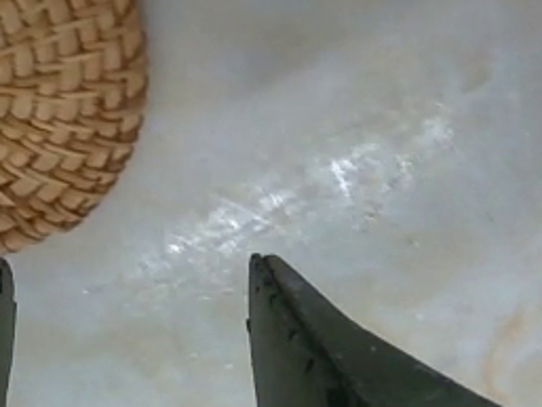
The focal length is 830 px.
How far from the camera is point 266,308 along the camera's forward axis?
0.14 meters

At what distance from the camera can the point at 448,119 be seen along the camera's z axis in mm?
184

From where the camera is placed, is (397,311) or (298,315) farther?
(397,311)

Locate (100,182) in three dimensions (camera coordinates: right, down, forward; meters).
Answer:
(-0.038, -0.005, 0.181)

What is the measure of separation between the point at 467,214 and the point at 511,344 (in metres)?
0.04

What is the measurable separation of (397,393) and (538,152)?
11.1cm

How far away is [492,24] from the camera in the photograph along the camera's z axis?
17.4 centimetres

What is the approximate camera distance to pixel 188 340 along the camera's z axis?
0.691 ft

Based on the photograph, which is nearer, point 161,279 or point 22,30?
point 22,30

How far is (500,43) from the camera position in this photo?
176 mm

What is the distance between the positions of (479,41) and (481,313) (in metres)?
0.07

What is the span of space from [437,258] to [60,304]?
0.09m

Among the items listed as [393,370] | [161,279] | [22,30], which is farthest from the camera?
[161,279]

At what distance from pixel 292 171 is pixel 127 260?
46mm

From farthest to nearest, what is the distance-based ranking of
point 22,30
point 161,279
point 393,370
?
point 161,279
point 22,30
point 393,370

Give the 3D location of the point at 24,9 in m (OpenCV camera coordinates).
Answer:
(-0.050, -0.040, 0.162)

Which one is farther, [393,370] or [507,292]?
[507,292]

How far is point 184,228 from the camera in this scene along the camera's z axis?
195 millimetres

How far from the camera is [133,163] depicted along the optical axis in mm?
186

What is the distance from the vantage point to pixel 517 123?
0.18 meters

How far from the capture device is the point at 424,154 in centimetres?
18.7

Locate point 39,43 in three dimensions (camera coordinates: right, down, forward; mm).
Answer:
(-48, -33, 165)
